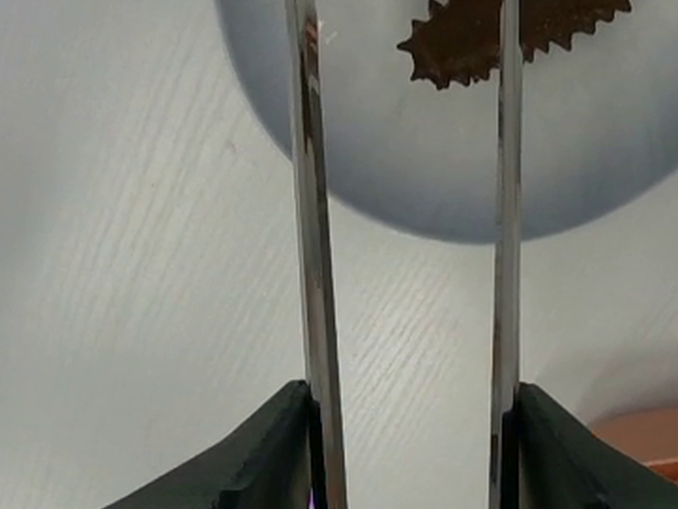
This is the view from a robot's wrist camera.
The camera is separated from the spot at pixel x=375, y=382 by 29.4 cm.
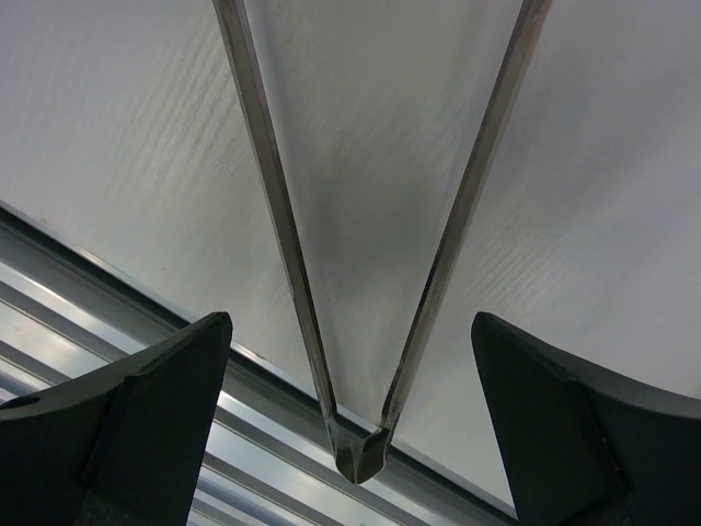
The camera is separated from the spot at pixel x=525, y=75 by 14.5 cm.
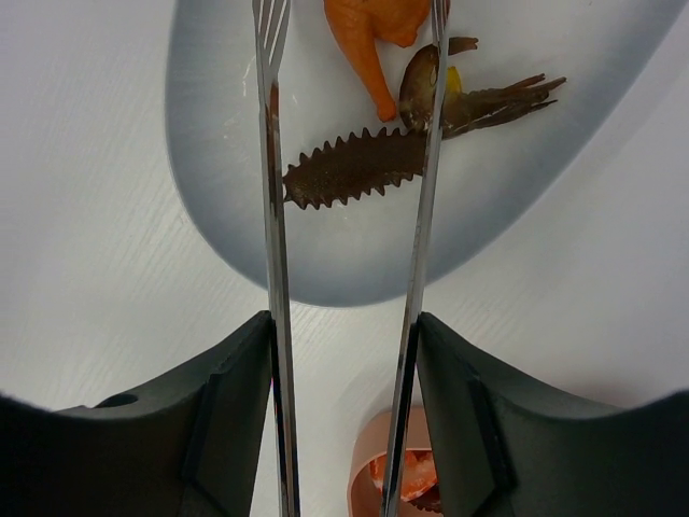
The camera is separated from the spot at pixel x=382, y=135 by 20.5 cm.
